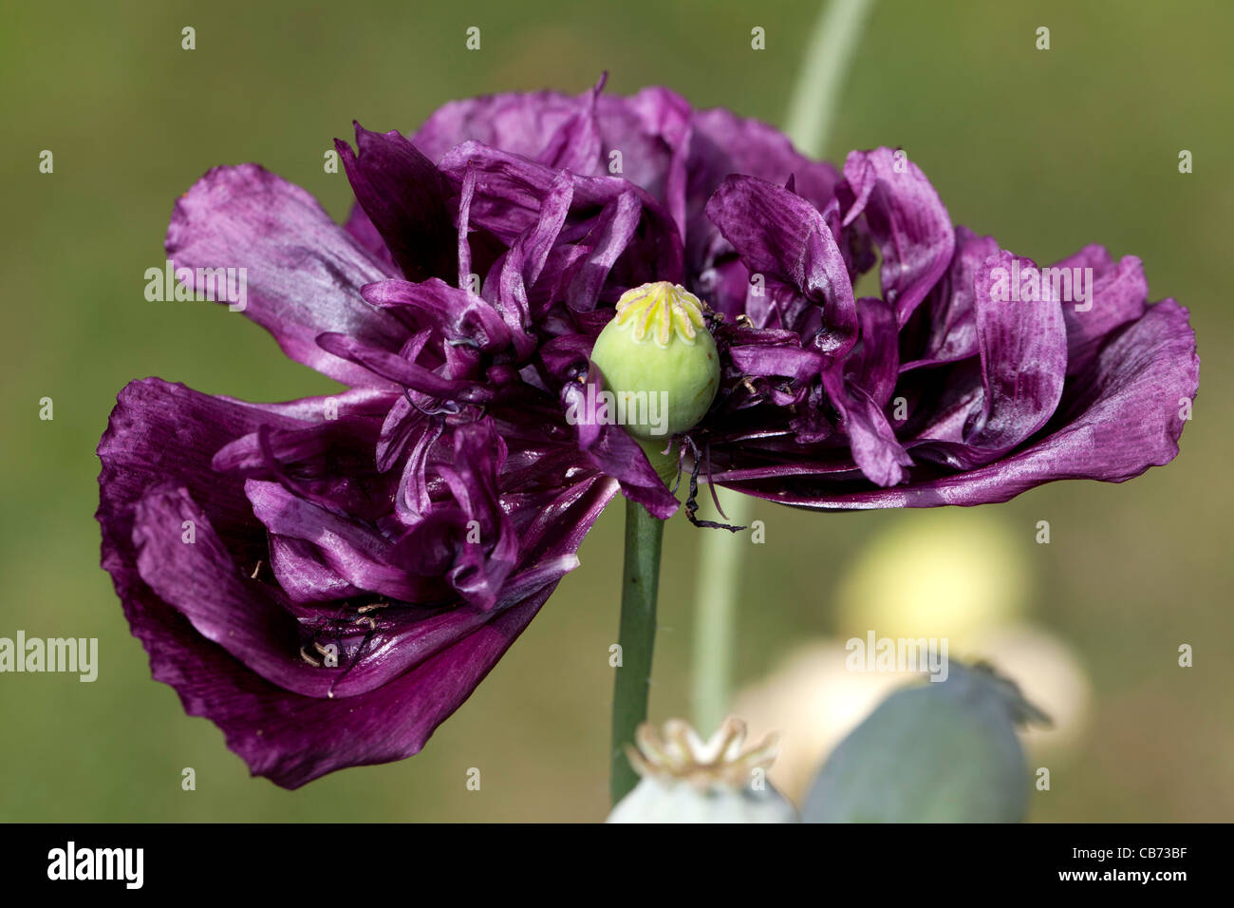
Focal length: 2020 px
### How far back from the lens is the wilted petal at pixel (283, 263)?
Around 21.5 cm

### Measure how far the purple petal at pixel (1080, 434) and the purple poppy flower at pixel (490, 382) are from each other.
Around 5.6 cm

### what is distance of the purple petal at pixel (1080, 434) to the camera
Around 19.2 cm

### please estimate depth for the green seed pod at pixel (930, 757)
Around 20.0 cm

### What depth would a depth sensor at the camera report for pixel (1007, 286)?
Around 19.5 cm

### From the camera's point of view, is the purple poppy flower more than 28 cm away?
No

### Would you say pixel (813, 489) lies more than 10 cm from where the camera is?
Yes

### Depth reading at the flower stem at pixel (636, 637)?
Around 20.0 cm

